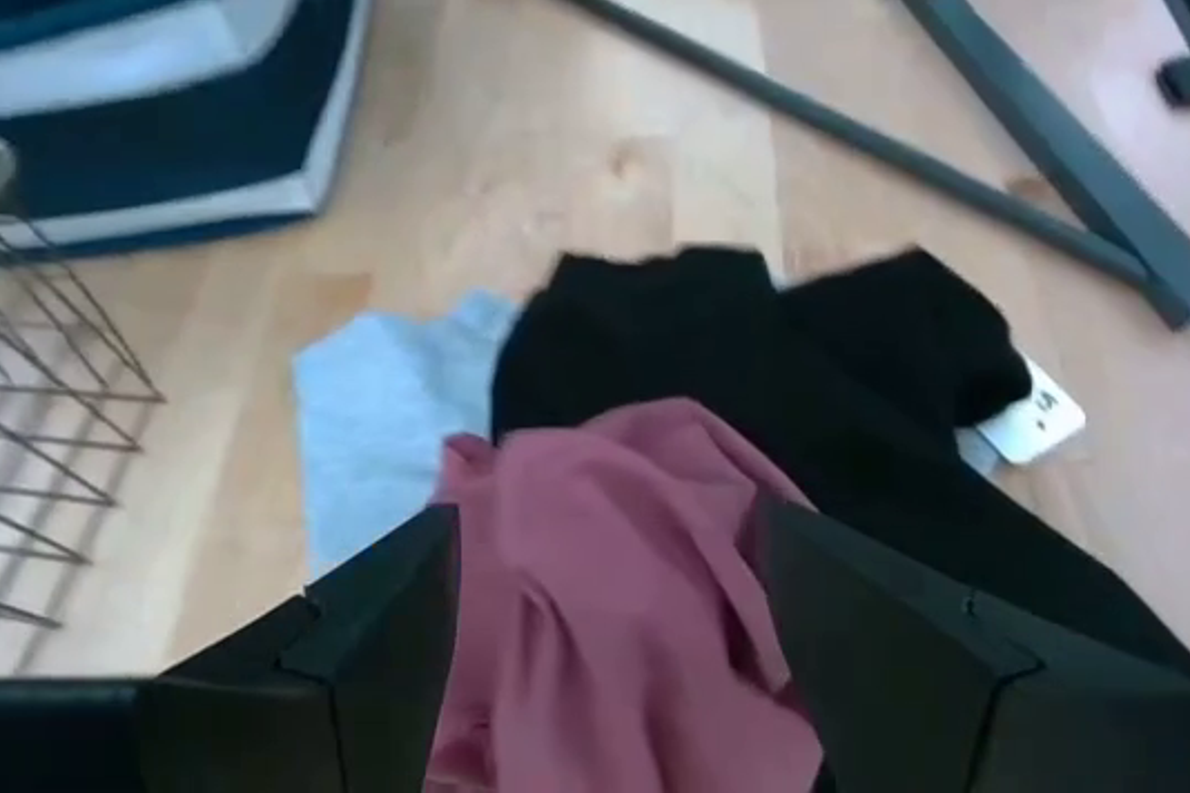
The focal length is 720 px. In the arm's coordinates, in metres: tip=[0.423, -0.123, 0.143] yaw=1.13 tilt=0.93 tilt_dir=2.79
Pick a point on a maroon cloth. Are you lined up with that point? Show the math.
Maroon cloth: at (618, 696)
Spot straight below the gripper: (623, 653)
Gap right in the picture ≈ -0.001 m
Gap up in the picture ≈ -0.009 m
Picture right, in the arm's axes = (cos(yaw), sin(yaw)) = (cos(1.13), sin(1.13)) = (0.427, 0.904)
Picture up, in the arm's axes = (-sin(yaw), cos(yaw)) = (-0.904, 0.427)
Move = gap right × picture right + gap up × picture up = -0.001 × (0.427, 0.904) + (-0.009) × (-0.904, 0.427) = (0.008, -0.005) m
New position = tip + move = (0.423, -0.123) + (0.008, -0.005) = (0.431, -0.128) m
Length of the move = √(0.008² + (-0.005)²) = 0.009 m
Lined up (within 0.02 m)? 0.009 < 0.02, so yes
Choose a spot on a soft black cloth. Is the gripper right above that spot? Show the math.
Soft black cloth: at (867, 359)
Spot straight below the gripper: (623, 653)
Gap right in the picture ≈ 0.081 m
Gap up in the picture ≈ 0.087 m
Picture right, in the arm's axes = (cos(yaw), sin(yaw)) = (cos(1.13), sin(1.13)) = (0.427, 0.904)
Picture up, in the arm's axes = (-sin(yaw), cos(yaw)) = (-0.904, 0.427)
Move = gap right × picture right + gap up × picture up = 0.081 × (0.427, 0.904) + 0.087 × (-0.904, 0.427) = (-0.044, 0.110) m
New position = tip + move = (0.423, -0.123) + (-0.044, 0.110) = (0.379, -0.013) m
Length of the move = √((-0.044)² + 0.110²) = 0.118 m
Lined up (within 0.02 m)? 0.118 ≥ 0.02, so no
